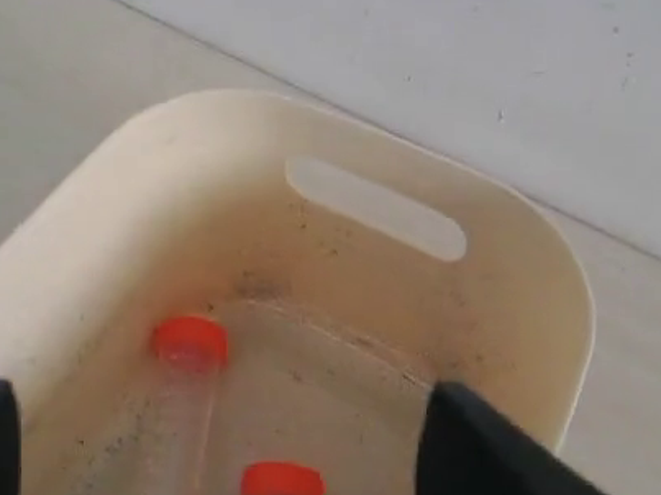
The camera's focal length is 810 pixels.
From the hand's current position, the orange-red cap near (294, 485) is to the right.
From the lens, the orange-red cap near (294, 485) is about 33.9 cm away.
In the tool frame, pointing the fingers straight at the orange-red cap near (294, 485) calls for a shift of 3.0 cm to the right and 15.0 cm down.
